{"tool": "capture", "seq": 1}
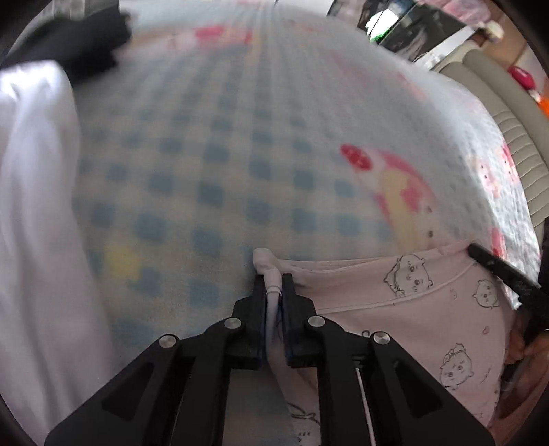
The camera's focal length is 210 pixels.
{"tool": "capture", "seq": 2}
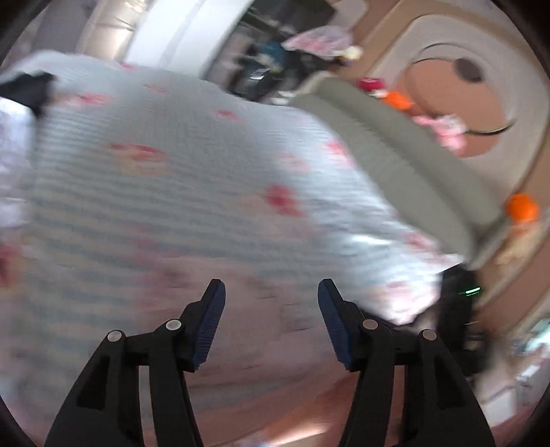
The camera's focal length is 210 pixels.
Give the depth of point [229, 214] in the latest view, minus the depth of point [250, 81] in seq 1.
0.193 metres

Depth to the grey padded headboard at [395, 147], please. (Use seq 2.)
roughly 0.848 metres

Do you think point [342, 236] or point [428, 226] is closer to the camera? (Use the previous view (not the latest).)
point [342, 236]

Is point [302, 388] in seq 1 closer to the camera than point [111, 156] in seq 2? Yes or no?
yes

